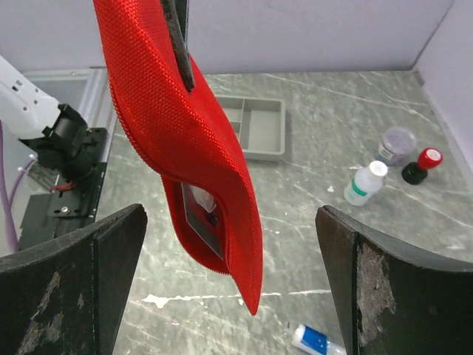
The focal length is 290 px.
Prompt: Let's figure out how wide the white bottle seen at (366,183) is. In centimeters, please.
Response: about 4.3 centimeters

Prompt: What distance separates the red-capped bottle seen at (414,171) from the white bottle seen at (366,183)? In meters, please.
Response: about 0.139 meters

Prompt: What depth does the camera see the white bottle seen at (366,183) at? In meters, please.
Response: about 0.474 meters

